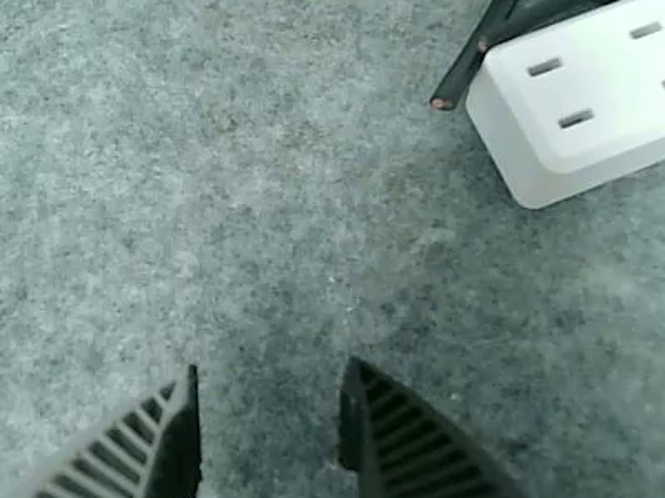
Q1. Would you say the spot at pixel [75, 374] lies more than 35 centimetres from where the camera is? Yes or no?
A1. no

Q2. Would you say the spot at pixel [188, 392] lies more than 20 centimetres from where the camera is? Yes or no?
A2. no

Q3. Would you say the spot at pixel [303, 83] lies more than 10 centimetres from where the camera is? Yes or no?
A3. yes

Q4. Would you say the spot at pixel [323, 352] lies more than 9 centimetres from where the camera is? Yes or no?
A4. yes

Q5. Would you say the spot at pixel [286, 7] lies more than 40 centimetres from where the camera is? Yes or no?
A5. no

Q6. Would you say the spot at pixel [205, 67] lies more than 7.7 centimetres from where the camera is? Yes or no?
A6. yes

